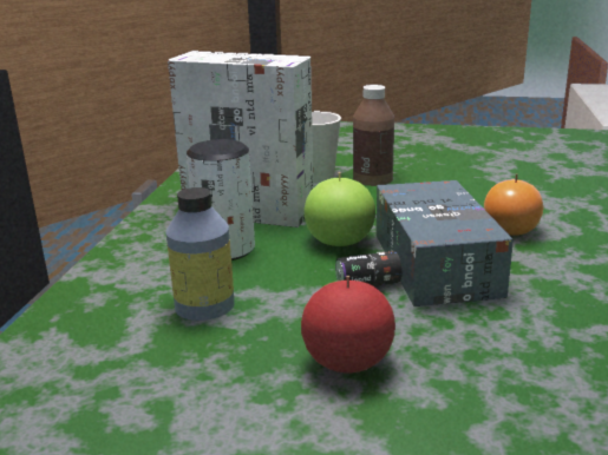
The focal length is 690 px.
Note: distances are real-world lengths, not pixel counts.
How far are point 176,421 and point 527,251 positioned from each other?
0.440 meters

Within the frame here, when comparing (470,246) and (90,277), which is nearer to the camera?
(470,246)

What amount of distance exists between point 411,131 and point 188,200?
68.7 centimetres

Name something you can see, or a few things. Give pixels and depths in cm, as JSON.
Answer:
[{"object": "box", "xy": [443, 243], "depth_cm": 64.5}, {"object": "can", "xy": [227, 188], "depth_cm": 73.3}, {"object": "battery", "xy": [371, 268], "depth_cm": 68.7}]

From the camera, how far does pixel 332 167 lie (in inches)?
39.06

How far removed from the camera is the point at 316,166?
0.978m

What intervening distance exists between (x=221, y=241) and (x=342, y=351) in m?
0.168

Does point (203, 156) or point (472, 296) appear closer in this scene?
point (472, 296)

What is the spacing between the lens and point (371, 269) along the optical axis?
687 mm

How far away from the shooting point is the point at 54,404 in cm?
54.9

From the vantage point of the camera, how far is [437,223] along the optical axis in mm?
688

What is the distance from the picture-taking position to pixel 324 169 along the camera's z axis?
983 millimetres

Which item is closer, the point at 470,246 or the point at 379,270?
the point at 470,246

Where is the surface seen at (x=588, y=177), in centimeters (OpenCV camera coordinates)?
(41.5, -7.3, 98.7)

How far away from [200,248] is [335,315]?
156mm

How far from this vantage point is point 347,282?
554 mm

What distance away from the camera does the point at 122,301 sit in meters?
0.695

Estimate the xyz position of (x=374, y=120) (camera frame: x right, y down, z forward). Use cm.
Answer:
(9.7, -14.5, 93.8)
